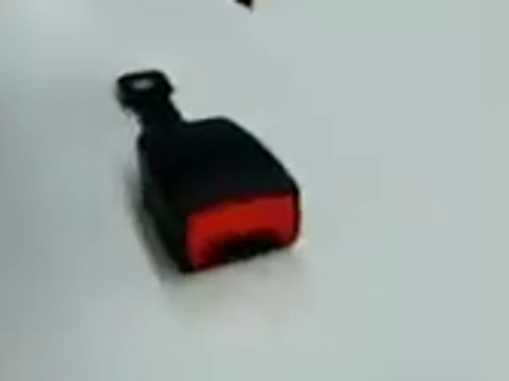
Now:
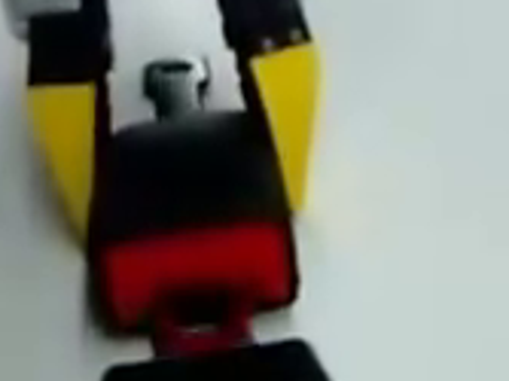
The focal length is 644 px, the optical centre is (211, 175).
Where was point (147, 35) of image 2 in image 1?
[107, 53]
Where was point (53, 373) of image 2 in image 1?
[125, 309]
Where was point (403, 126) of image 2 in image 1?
[328, 126]
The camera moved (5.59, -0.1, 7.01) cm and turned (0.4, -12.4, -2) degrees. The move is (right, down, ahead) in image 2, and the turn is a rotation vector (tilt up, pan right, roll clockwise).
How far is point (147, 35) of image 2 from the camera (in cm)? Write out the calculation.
Match in image 1: (107, 53)
Lens distortion: small
With the camera's turn undone = (107, 53) rotated by (-0.4, 12.4, 2) degrees = (252, 58)
Shift in x = 252 - 147 = 105 px
Pixels from centre = 252 - 211 = 41 px
Depth = (focal length · move right - pixels from centre · move ahead) / shift = (644 · 5.59 - 41 · 7.01) / 105 = (3599.96 - 287.41) / 105 = 3312.55 / 105 = 31.5 cm
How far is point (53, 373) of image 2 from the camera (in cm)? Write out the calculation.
Match in image 1: (125, 309)
Lens distortion: too large to triangulate
Depth by eye ≈ 15.2 cm
